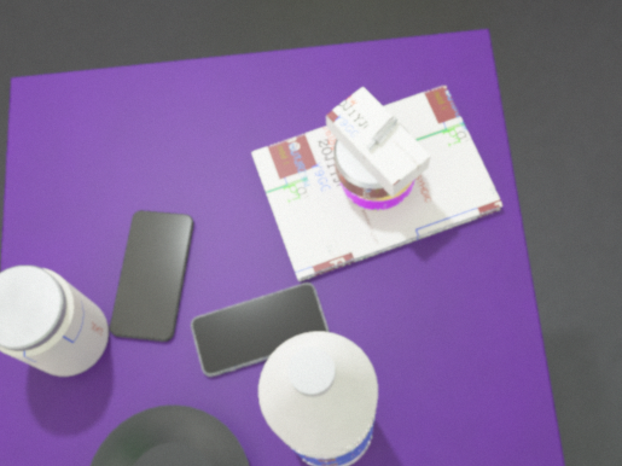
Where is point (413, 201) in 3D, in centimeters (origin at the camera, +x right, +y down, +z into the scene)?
(11.4, -3.5, 83.2)

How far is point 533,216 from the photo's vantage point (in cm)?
183.6

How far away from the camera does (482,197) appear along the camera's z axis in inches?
32.59

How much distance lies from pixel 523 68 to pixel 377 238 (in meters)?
1.340

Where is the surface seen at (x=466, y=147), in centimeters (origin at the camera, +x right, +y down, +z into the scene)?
(17.7, -9.6, 85.1)

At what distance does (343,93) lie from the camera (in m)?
0.901

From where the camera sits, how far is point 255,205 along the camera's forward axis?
85.5 cm

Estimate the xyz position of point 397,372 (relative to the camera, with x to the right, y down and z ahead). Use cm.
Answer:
(9.2, 14.7, 77.6)

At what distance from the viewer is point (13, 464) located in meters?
0.766

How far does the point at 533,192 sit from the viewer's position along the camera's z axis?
185.9 cm

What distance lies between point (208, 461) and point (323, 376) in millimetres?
336

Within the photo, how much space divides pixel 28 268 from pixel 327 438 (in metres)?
0.355

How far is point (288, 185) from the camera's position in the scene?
84.8cm

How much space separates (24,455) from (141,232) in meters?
0.269

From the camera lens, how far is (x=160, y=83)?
0.922m

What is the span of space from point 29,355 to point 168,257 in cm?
19.3

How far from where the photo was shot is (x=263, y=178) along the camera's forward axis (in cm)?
85.4

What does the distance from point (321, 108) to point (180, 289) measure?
27.3 centimetres
